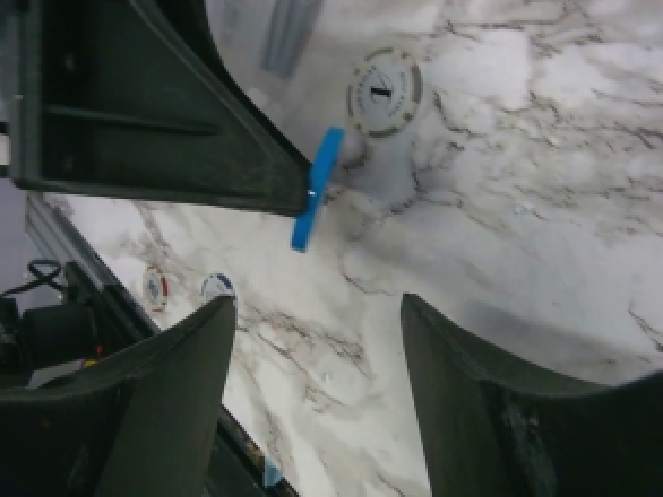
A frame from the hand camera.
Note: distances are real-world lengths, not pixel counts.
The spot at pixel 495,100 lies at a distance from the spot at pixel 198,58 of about 11.1 cm.
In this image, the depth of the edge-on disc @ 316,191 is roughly 13.6 cm.
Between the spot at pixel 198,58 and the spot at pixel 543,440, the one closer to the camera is the spot at pixel 543,440.
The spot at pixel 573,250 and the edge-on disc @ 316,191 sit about 9.5 cm from each other.
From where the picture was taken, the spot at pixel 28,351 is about 37.8 cm away.
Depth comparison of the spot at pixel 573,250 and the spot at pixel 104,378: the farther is the spot at pixel 573,250.
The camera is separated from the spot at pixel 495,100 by 15.9 cm.
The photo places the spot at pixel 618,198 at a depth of 13.6 cm.
